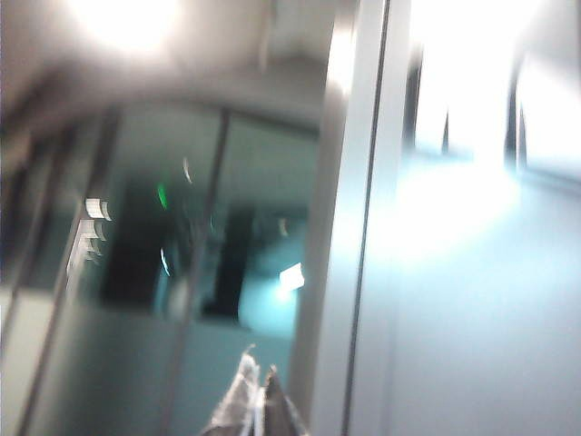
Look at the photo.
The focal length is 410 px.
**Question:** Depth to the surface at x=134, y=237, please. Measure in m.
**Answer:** The depth is 2.904m.

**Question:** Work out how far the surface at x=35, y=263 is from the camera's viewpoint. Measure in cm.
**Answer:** The depth is 298.4cm.

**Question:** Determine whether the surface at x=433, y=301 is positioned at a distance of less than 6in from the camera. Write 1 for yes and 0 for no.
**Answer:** 0

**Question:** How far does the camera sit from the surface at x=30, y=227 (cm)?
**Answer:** 311.2cm from the camera.

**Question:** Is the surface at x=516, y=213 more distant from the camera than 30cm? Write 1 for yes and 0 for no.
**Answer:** 1

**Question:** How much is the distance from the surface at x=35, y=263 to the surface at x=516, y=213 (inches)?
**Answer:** About 132.0in, straight-line.

